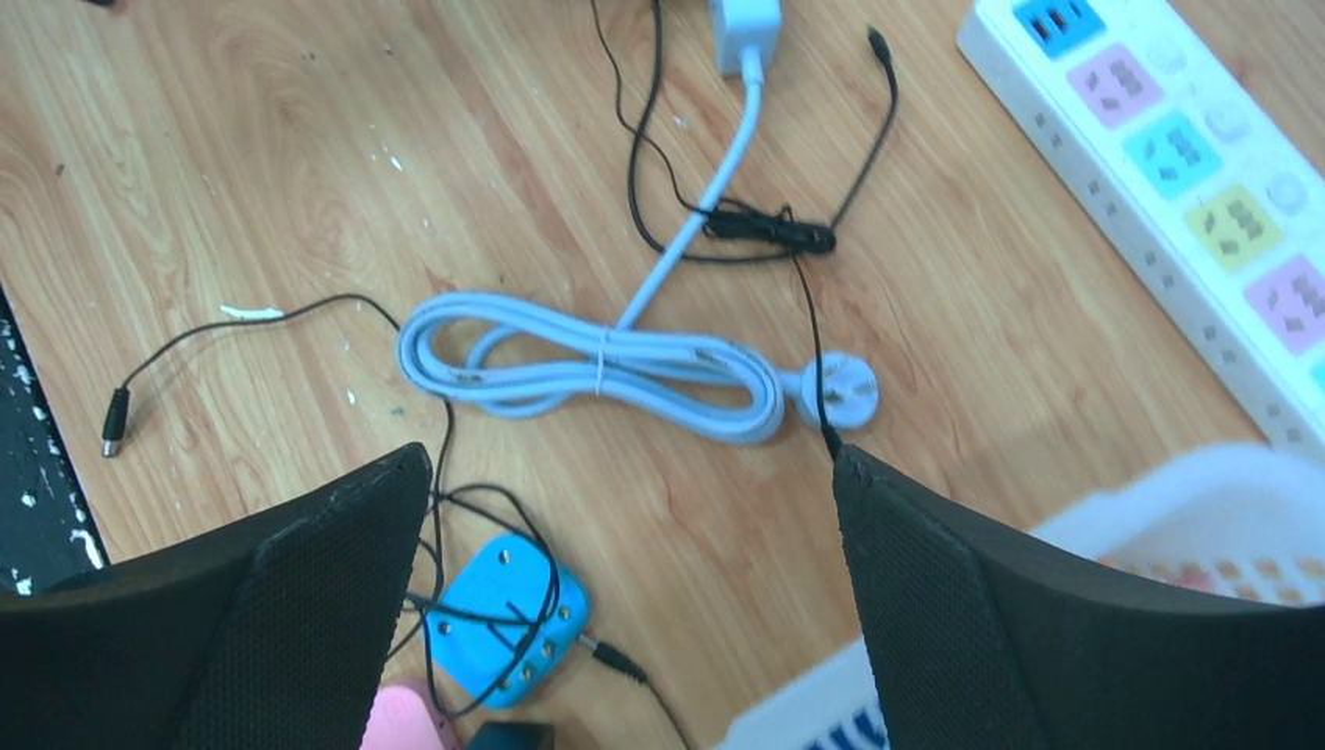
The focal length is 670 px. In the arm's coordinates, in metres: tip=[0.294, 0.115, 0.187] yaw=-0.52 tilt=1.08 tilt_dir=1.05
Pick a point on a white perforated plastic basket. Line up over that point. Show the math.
White perforated plastic basket: pixel (1211, 527)
Going straight down, the gripper lands at: (644, 490)
Error right in the picture ≈ 0.197 m
Error up in the picture ≈ -0.015 m
Picture right, in the arm's axes = (cos(yaw), sin(yaw)) = (cos(-0.52), sin(-0.52)) = (0.868, -0.497)
Picture up, in the arm's axes = (-sin(yaw), cos(yaw)) = (0.497, 0.868)
Move = error right · picture right + error up · picture up = 0.197 · (0.868, -0.497) + (-0.015) · (0.497, 0.868) = (0.164, -0.111) m
New position = tip + move = (0.294, 0.115) + (0.164, -0.111) = (0.458, 0.004) m
Length of the move = √(0.164² + (-0.111)²) = 0.198 m
Lined up before moving (within 0.02 m)? 0.198 ≥ 0.02, so no
